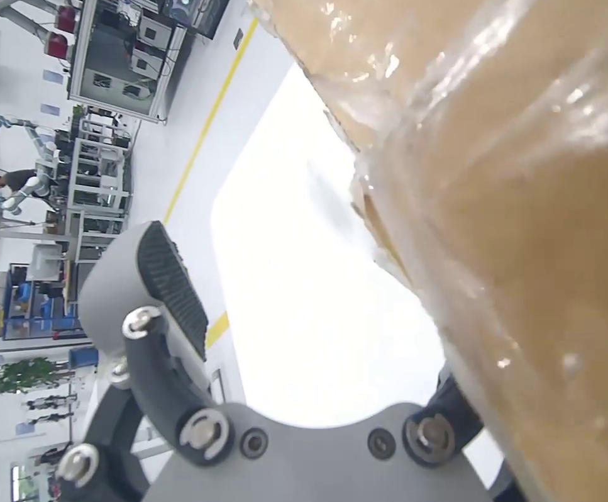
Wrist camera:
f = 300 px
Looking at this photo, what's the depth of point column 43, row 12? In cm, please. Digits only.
297.5
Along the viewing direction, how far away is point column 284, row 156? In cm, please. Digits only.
37.8
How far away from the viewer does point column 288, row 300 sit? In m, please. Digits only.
0.357
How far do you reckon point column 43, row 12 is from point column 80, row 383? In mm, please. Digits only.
5492
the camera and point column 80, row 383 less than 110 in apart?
Nope
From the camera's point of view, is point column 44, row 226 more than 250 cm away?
Yep
